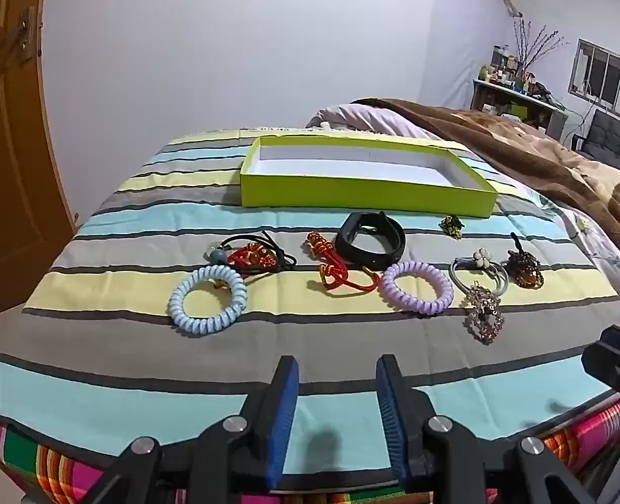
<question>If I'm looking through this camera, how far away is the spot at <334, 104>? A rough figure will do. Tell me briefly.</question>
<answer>The spot at <334, 104> appears at a camera distance of 155 cm.</answer>
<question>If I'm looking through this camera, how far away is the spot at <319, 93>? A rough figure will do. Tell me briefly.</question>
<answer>The spot at <319, 93> appears at a camera distance of 147 cm.</answer>
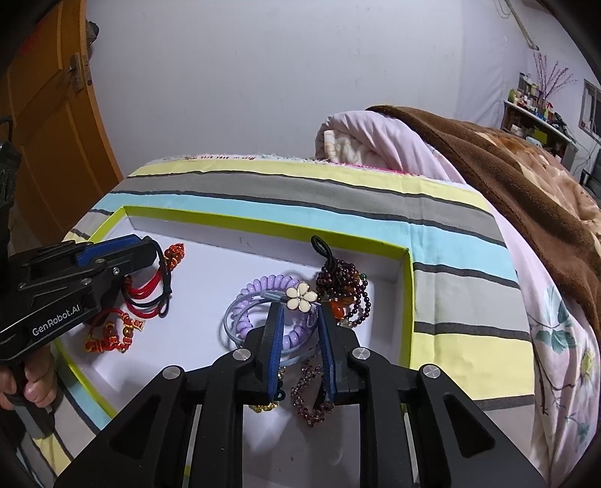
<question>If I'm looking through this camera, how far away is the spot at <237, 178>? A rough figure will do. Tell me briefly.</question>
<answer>The spot at <237, 178> appears at a camera distance of 27 cm.</answer>
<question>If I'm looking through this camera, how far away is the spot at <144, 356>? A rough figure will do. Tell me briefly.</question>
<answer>The spot at <144, 356> appears at a camera distance of 12 cm.</answer>
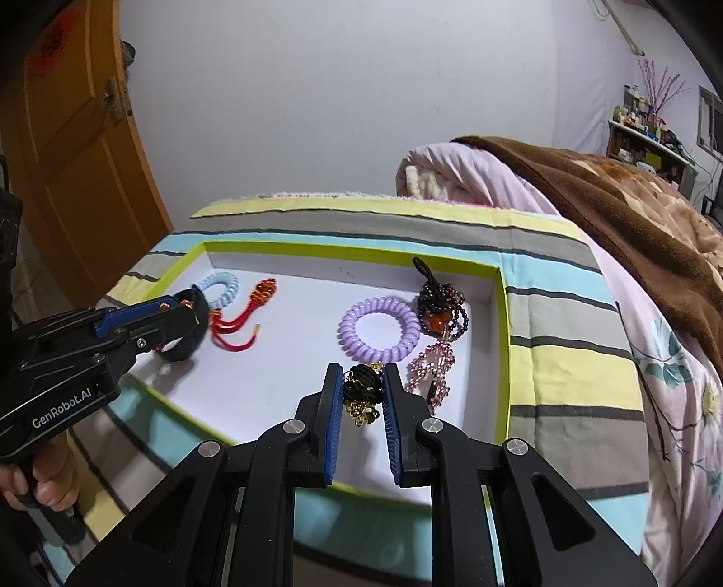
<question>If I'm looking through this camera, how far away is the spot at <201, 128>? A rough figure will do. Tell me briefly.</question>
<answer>The spot at <201, 128> appears at a camera distance of 89 cm.</answer>
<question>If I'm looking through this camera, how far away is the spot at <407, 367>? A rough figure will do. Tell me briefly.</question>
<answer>The spot at <407, 367> appears at a camera distance of 16 cm.</answer>
